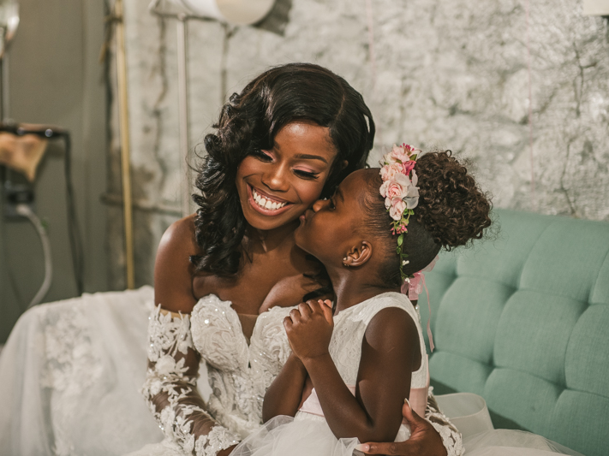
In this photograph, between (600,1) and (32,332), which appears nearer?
(600,1)

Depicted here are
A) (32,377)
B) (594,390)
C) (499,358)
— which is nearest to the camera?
(594,390)

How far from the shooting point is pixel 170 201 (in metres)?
3.94

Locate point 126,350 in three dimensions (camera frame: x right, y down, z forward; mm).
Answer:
(-685, 471, 2172)

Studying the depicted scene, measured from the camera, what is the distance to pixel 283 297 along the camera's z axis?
148 cm

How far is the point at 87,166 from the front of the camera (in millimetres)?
4325

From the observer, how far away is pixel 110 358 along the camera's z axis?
2185mm

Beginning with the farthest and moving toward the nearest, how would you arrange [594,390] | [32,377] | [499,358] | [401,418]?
1. [32,377]
2. [499,358]
3. [594,390]
4. [401,418]

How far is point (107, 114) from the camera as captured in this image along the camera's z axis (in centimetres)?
441

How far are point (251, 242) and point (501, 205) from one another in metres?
1.00

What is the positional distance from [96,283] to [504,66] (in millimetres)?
3615

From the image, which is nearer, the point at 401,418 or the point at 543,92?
the point at 401,418

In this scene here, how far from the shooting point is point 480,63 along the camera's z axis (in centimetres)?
204

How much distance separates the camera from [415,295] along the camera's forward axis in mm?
1285

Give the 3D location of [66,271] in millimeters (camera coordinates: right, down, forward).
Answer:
(-1809, 332, 4296)

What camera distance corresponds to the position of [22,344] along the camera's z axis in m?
2.18

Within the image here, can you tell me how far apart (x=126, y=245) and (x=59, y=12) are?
1.77 m

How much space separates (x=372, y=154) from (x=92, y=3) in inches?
115

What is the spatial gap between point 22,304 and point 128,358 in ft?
7.85

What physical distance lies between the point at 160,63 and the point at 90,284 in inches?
71.3

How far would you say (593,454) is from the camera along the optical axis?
4.52 ft

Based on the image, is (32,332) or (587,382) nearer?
(587,382)

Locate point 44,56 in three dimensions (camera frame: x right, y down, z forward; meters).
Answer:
(-1.87, -1.24, 4.08)
